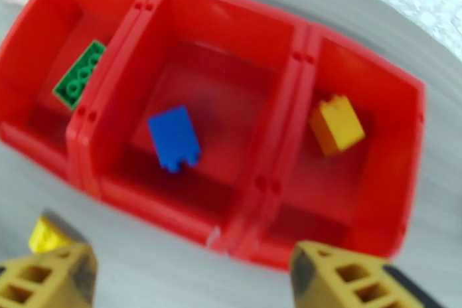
Q1. To slip past the yellow brick located at (335, 125) without contact, should the gripper travel along the right or left part of the frame?
A1. Left

Q2. After a quarter turn counterclockwise, is the blue brick located at (173, 135) below or above the small green square plastic brick located at (68, 90)?
A2. Above

Q3. If I flick the small green square plastic brick located at (68, 90) sideways toward whichever left-or-right border of the image is closest, does it go right or left?
A3. Left

